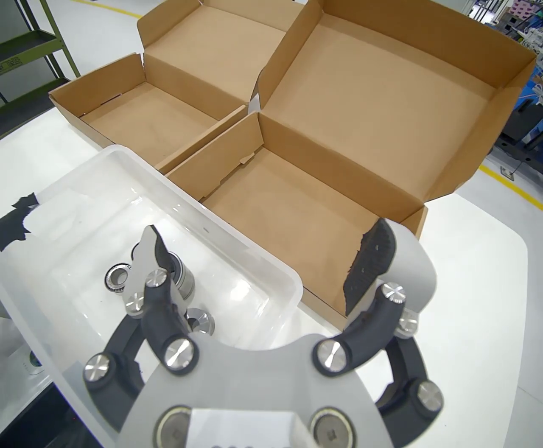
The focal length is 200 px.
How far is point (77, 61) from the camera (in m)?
1.499
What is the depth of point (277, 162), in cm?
39.0
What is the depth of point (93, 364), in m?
0.063
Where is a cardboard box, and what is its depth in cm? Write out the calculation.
Location: (382, 112)
Edges: (271, 56), (441, 195)
Size in pixels = sqrt((441 - 271)^2 + (195 - 56)^2) = 220 px
True size: about 31.7 cm
Distance = focal length * true size / size in pixels = 200 * 31.7 / 220 = 28.8 cm
